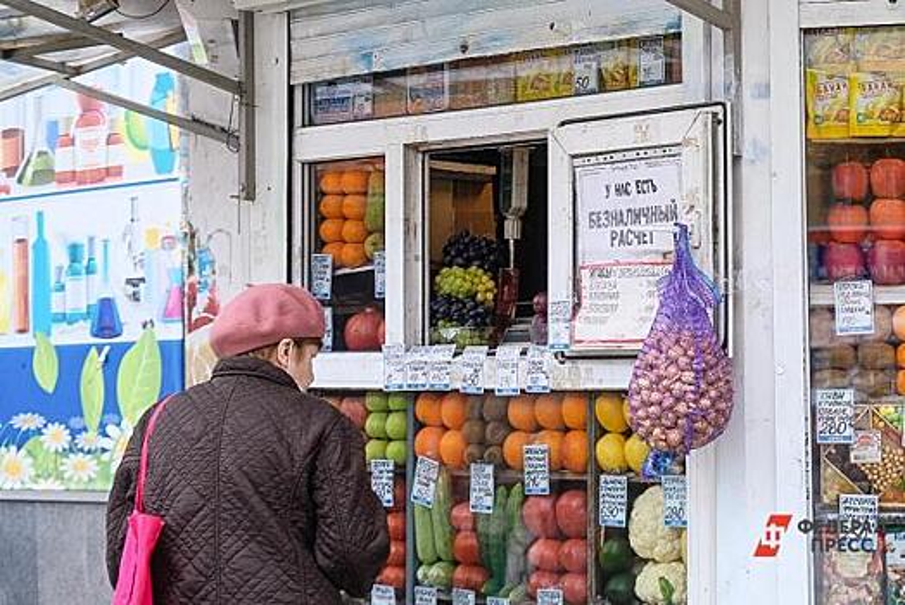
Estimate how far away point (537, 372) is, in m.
5.12
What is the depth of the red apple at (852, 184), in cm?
473.8
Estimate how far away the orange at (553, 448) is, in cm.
516.0
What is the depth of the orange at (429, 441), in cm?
543.8
